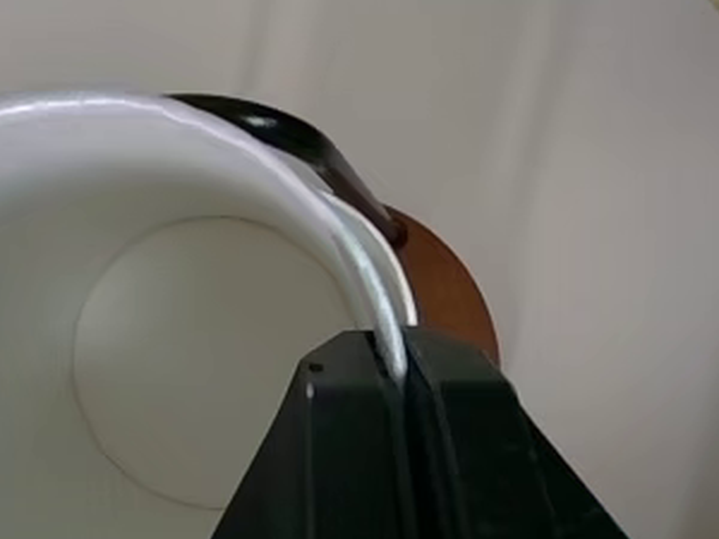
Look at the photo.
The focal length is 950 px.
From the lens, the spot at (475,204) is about 28.7 centimeters away.
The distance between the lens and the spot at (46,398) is 15.2 centimeters.
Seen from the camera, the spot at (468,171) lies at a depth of 28.9 centimeters.
